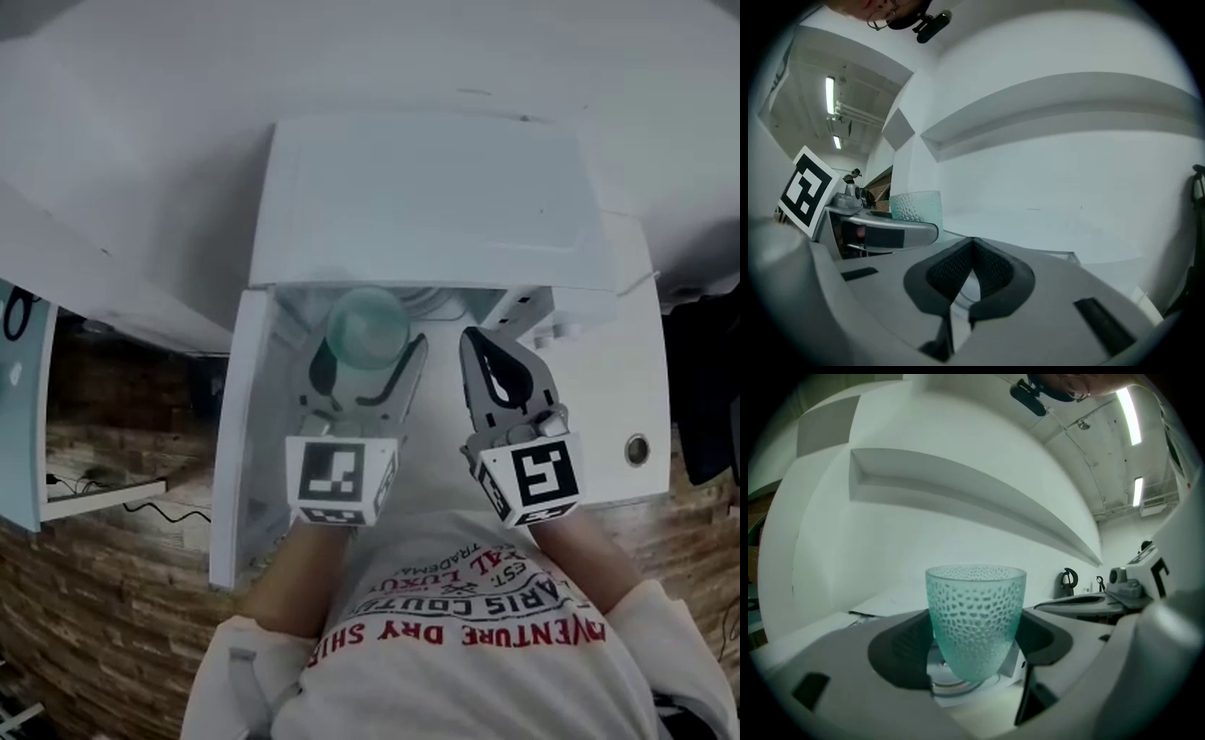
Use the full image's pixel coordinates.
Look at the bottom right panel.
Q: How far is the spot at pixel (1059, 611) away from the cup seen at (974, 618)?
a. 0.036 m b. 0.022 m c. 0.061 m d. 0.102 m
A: d. 0.102 m
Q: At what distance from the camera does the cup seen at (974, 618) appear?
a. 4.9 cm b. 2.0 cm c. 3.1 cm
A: a. 4.9 cm
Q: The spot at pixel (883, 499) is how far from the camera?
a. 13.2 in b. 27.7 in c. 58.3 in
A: a. 13.2 in
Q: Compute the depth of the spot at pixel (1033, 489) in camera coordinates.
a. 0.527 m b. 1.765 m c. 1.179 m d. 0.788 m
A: a. 0.527 m
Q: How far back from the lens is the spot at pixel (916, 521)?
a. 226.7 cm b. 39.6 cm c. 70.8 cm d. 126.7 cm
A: b. 39.6 cm
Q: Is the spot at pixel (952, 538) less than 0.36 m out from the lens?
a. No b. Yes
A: a. No
